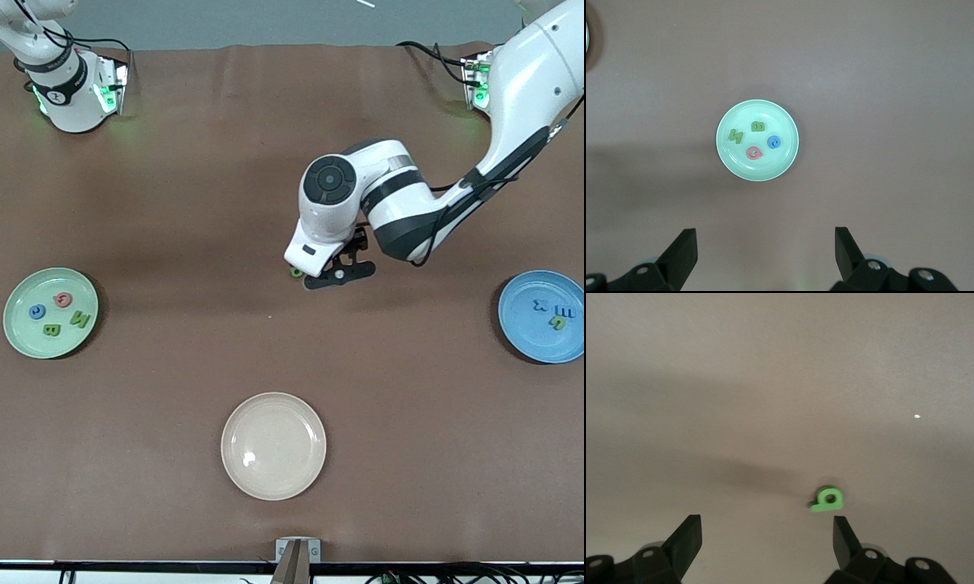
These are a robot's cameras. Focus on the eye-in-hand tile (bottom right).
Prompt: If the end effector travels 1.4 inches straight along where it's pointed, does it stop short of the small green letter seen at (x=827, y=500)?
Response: yes

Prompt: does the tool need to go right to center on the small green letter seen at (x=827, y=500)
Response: yes

